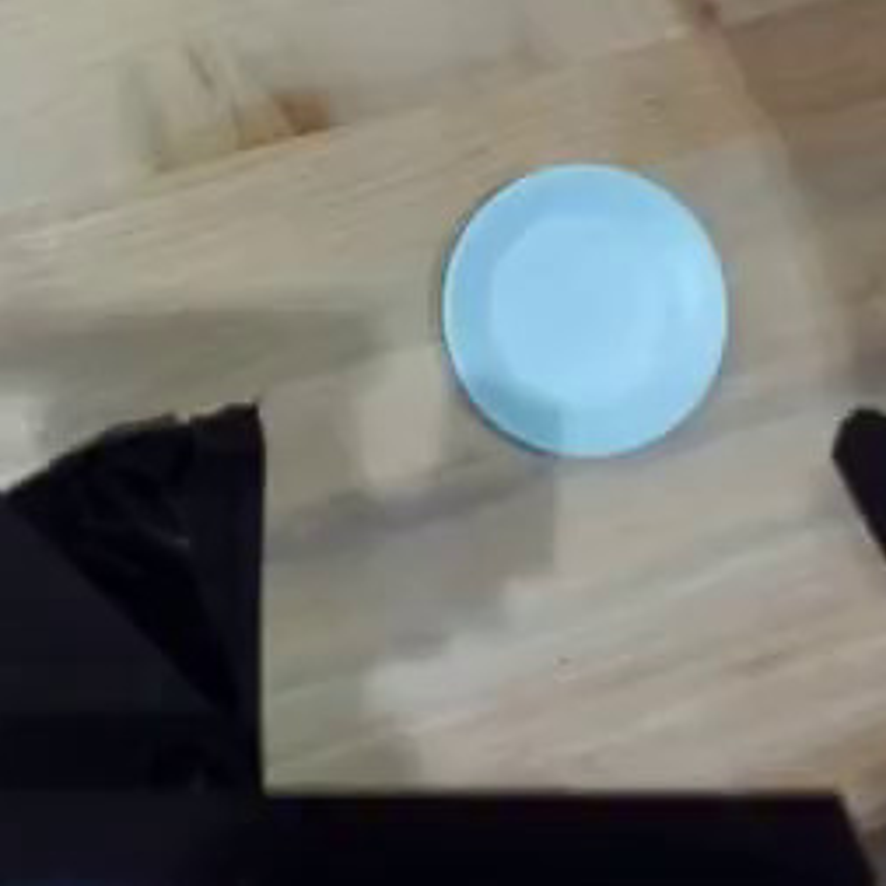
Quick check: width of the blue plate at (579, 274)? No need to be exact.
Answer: 114 mm
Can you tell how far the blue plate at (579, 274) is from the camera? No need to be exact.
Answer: 502 mm
